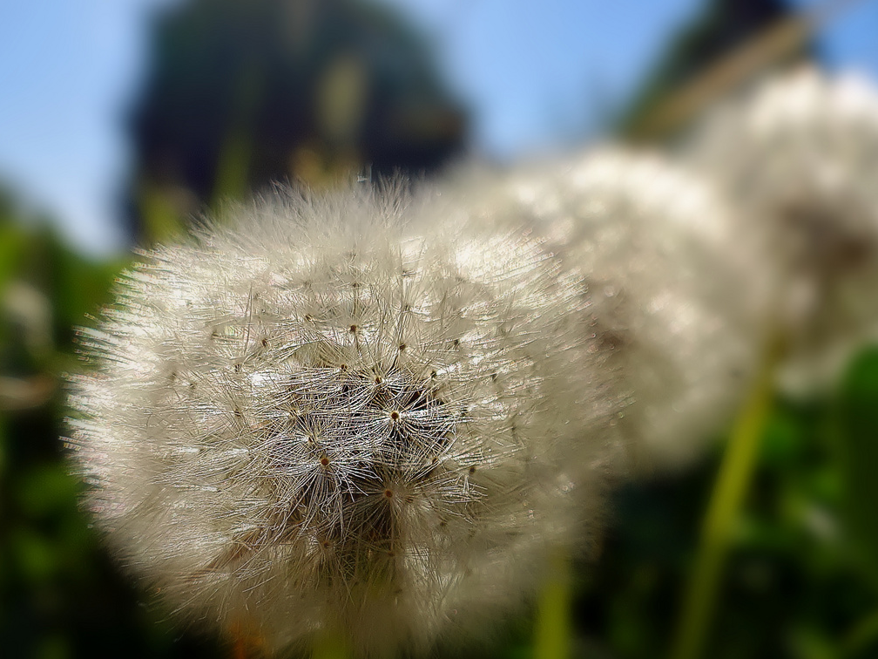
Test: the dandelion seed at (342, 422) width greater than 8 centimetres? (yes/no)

No

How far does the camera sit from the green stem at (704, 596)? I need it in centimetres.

Around 14.6 centimetres

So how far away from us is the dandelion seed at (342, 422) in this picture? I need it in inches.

Around 3.3 inches

